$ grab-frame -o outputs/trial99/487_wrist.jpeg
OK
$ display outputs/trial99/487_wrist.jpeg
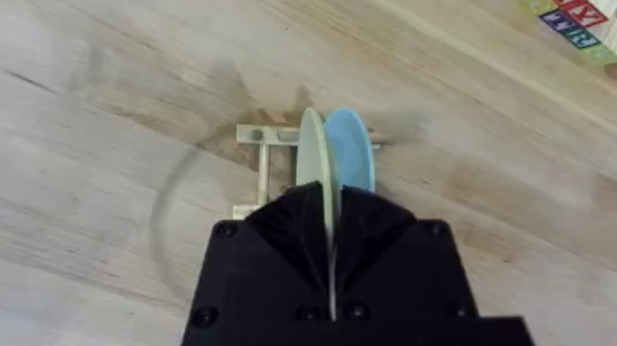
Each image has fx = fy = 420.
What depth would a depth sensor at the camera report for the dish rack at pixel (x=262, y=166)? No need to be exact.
around 36 cm
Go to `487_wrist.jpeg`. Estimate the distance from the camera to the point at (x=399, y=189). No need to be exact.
around 39 cm
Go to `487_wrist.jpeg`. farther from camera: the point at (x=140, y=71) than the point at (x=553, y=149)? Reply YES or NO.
NO
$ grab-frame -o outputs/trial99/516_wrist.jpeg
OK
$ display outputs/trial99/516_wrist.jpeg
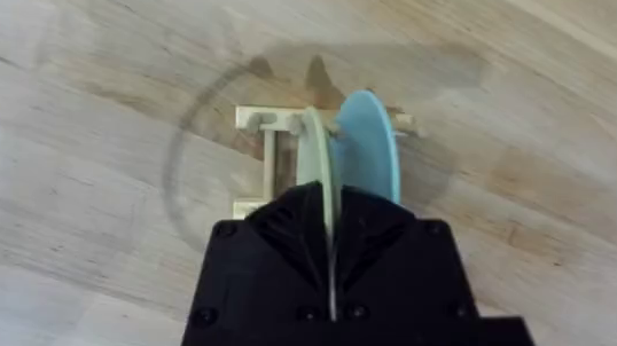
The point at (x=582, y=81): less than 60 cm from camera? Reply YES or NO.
YES
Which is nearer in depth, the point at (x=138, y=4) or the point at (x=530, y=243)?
the point at (x=138, y=4)
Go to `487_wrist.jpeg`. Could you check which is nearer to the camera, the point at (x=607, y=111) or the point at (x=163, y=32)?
the point at (x=163, y=32)
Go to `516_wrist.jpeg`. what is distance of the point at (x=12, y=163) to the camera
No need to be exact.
around 29 cm
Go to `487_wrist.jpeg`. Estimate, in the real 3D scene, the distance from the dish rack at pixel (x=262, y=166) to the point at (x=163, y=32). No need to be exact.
around 14 cm
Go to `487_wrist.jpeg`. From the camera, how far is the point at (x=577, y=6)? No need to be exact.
around 37 cm
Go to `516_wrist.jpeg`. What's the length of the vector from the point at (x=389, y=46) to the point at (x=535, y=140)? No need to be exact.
around 14 cm
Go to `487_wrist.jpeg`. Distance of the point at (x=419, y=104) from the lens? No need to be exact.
around 39 cm
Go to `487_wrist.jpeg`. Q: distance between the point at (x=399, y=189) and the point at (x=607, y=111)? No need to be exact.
around 25 cm
